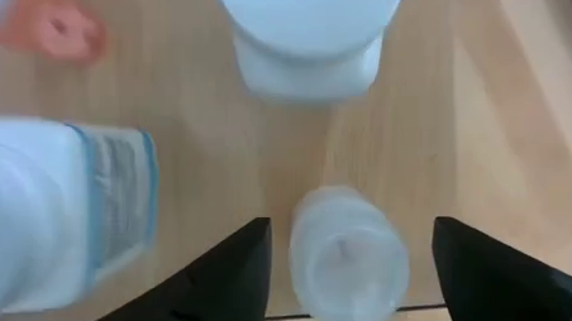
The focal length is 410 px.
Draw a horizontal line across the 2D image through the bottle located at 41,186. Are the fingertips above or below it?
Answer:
below
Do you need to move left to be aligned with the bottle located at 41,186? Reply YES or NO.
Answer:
YES
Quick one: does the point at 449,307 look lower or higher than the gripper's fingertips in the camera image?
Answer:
lower
